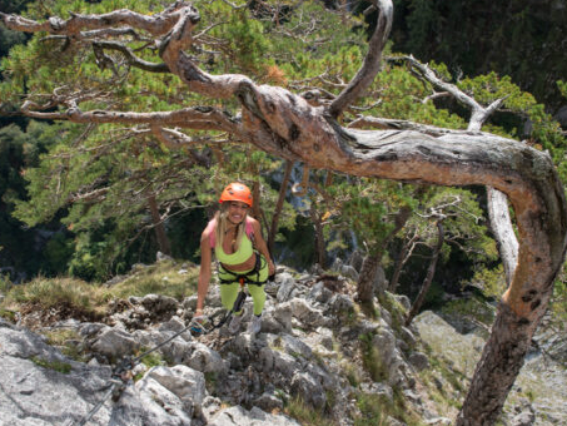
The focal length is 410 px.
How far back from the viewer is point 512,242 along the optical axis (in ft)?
12.4

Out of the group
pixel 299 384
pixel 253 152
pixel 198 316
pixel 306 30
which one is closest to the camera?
pixel 198 316

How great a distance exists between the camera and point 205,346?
453cm

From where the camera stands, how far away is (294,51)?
34.2 ft

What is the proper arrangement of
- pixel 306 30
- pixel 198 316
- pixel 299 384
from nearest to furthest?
1. pixel 198 316
2. pixel 299 384
3. pixel 306 30

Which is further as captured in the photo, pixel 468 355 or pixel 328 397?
pixel 468 355

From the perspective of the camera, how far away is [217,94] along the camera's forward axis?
2841 millimetres

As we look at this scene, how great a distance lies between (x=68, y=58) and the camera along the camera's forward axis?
5495 millimetres

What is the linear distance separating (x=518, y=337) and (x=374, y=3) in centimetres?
284

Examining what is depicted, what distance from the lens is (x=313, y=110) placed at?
2566 mm

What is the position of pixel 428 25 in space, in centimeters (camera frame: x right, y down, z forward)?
(948, -1226, 2788)

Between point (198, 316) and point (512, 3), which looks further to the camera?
point (512, 3)

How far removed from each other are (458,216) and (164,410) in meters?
8.52

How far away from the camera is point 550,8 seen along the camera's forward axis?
26209 mm

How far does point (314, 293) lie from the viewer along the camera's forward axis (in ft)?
27.2

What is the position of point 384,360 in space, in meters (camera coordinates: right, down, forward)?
(1.81, 2.64, 7.45)

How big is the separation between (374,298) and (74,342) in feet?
24.3

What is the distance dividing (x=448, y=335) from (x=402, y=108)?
44.0 feet

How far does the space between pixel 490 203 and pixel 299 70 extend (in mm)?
4683

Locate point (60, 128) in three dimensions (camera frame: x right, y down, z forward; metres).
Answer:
(-5.99, -2.27, 10.94)

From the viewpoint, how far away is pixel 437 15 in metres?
27.4

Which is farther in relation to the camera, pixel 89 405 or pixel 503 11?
pixel 503 11

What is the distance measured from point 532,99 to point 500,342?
480cm
